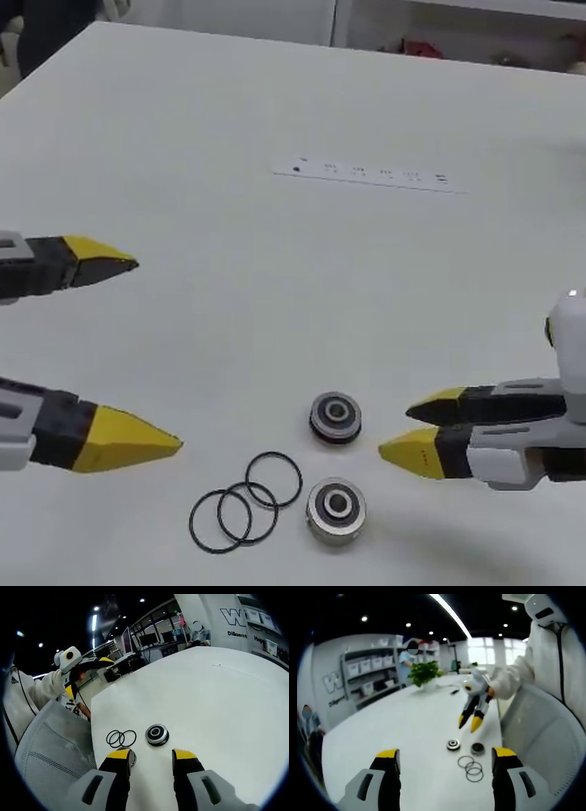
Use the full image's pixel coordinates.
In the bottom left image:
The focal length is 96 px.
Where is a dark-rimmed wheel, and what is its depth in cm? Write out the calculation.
Pixel: (157, 734)
Endpoints: (146, 740), (167, 729)
Size in the image = sqrt((167 - 146)^2 + (740 - 729)^2) = 24 px
Actual size ≈ 4.1 cm
Depth = focal length * actual size / size in the image = 96 * 4.1 / 24 = 16.4 cm
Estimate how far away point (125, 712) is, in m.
0.281
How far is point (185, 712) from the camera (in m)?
0.204
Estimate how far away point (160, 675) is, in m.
0.413
